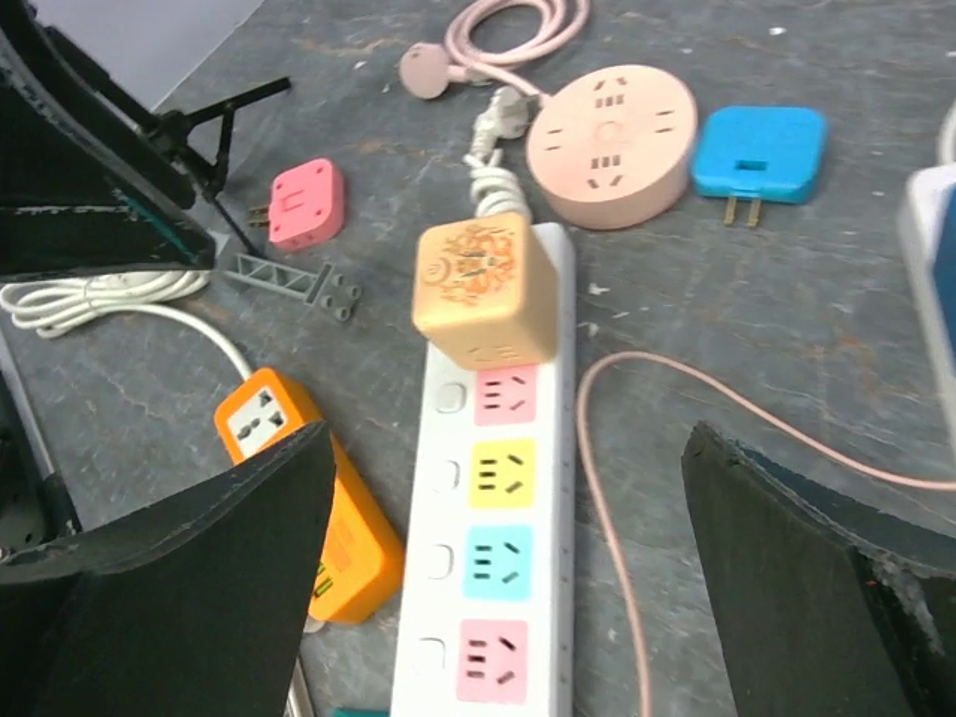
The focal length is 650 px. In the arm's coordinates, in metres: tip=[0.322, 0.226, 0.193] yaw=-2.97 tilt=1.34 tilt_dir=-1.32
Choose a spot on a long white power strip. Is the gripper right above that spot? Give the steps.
Long white power strip: pixel (484, 608)
Spot straight below the gripper: (638, 551)
Gap right in the picture: about -0.068 m
Gap up in the picture: about -0.027 m
Picture right, in the arm's axes = (cos(yaw), sin(yaw)) = (cos(-2.97), sin(-2.97)) = (-0.985, -0.171)
Picture up, in the arm's axes = (-sin(yaw), cos(yaw)) = (0.171, -0.985)
Move = gap right * picture right + gap up * picture up = -0.068 * (-0.985, -0.171) + (-0.027) * (0.171, -0.985) = (0.062, 0.038) m
New position = tip + move = (0.322, 0.226) + (0.062, 0.038) = (0.384, 0.264) m
Length of the move = sqrt(0.062^2 + 0.038^2) = 0.073 m
Lined up (within 0.02 m)? 0.073 >= 0.02, so no
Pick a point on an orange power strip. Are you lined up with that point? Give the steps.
Orange power strip: pixel (269, 410)
Spot straight below the gripper: (638, 551)
Gap right in the picture: about -0.207 m
Gap up in the picture: about 0.087 m
Picture right, in the arm's axes = (cos(yaw), sin(yaw)) = (cos(-2.97), sin(-2.97)) = (-0.985, -0.171)
Picture up, in the arm's axes = (-sin(yaw), cos(yaw)) = (0.171, -0.985)
Move = gap right * picture right + gap up * picture up = -0.207 * (-0.985, -0.171) + 0.087 * (0.171, -0.985) = (0.219, -0.050) m
New position = tip + move = (0.322, 0.226) + (0.219, -0.050) = (0.541, 0.176) m
Length of the move = sqrt(0.219^2 + (-0.050)^2) = 0.225 m
Lined up (within 0.02 m)? 0.225 >= 0.02, so no
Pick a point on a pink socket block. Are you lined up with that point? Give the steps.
Pink socket block: pixel (305, 209)
Spot straight below the gripper: (638, 551)
Gap right in the picture: about -0.216 m
Gap up in the picture: about 0.246 m
Picture right, in the arm's axes = (cos(yaw), sin(yaw)) = (cos(-2.97), sin(-2.97)) = (-0.985, -0.171)
Picture up, in the arm's axes = (-sin(yaw), cos(yaw)) = (0.171, -0.985)
Move = gap right * picture right + gap up * picture up = -0.216 * (-0.985, -0.171) + 0.246 * (0.171, -0.985) = (0.255, -0.205) m
New position = tip + move = (0.322, 0.226) + (0.255, -0.205) = (0.577, 0.021) m
Length of the move = sqrt(0.255^2 + (-0.205)^2) = 0.327 m
Lined up (within 0.02 m)? 0.327 >= 0.02, so no
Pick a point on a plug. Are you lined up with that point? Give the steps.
Plug: pixel (762, 142)
Spot straight below the gripper: (638, 551)
Gap right in the picture: about 0.088 m
Gap up in the picture: about 0.207 m
Picture right, in the arm's axes = (cos(yaw), sin(yaw)) = (cos(-2.97), sin(-2.97)) = (-0.985, -0.171)
Picture up, in the arm's axes = (-sin(yaw), cos(yaw)) = (0.171, -0.985)
Move = gap right * picture right + gap up * picture up = 0.088 * (-0.985, -0.171) + 0.207 * (0.171, -0.985) = (-0.051, -0.219) m
New position = tip + move = (0.322, 0.226) + (-0.051, -0.219) = (0.271, 0.007) m
Length of the move = sqrt((-0.051)^2 + (-0.219)^2) = 0.225 m
Lined up (within 0.02 m)? 0.225 >= 0.02, so no
